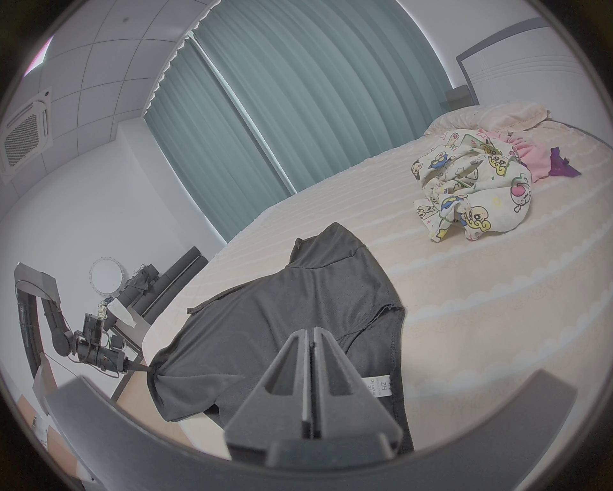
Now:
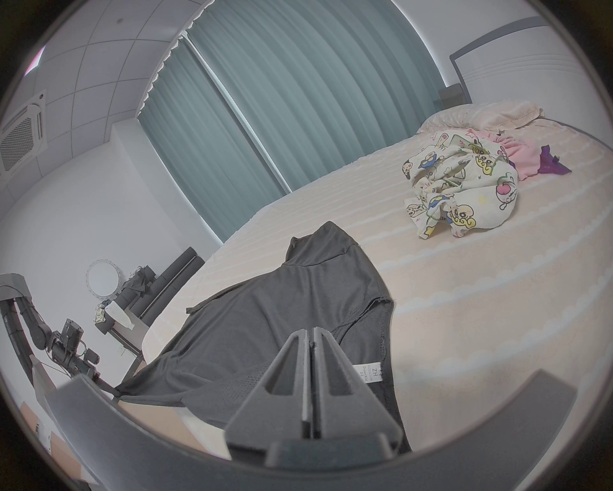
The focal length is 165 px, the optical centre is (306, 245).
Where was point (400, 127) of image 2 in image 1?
[407, 129]
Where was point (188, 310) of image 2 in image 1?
[189, 310]
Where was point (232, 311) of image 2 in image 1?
[233, 313]
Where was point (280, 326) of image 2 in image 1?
[282, 331]
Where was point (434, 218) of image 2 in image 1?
[447, 219]
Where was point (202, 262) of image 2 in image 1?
[206, 262]
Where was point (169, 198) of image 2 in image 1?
[174, 197]
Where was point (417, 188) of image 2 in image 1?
[427, 189]
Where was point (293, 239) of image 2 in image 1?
[298, 240]
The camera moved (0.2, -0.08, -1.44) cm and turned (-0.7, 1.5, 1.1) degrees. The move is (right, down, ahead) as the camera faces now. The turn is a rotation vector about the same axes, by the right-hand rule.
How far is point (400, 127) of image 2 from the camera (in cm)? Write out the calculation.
Match in image 1: (407, 129)
Lens distortion: too large to triangulate
Depth ≈ 111.1 cm
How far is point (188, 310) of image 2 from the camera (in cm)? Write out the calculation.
Match in image 1: (189, 310)
Lens distortion: too large to triangulate
Depth ≈ 47.0 cm
